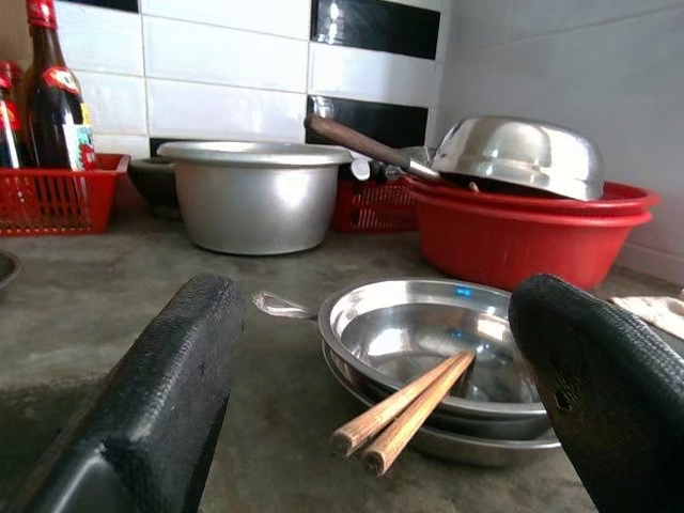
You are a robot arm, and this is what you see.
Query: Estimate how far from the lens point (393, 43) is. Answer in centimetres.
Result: 85.2 cm
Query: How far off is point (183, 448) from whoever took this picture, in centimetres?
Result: 6.3 cm
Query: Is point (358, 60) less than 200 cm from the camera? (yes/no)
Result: Yes
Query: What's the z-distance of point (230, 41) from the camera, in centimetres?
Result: 74.8 cm
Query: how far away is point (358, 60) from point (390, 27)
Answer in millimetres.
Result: 91 mm
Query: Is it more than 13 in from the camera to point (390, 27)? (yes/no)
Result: Yes
